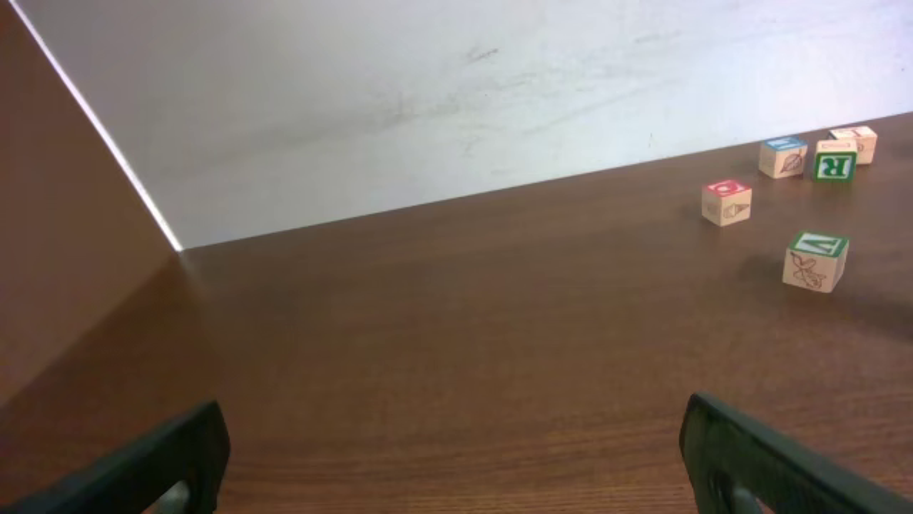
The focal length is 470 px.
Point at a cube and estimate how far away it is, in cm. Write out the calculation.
Pixel: (816, 252)
Opposite edges: (810, 288), (819, 235)
Size in the image = sqrt((819 - 810)**2 + (288 - 235)**2) = 54 px
Real size ~ 3.9 cm
Distance from the camera = focal length * real size / size in the image = 470 * 3.9 / 54 = 33.9 cm
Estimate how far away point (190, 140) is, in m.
0.64
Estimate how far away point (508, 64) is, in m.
0.55
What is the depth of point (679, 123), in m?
0.57
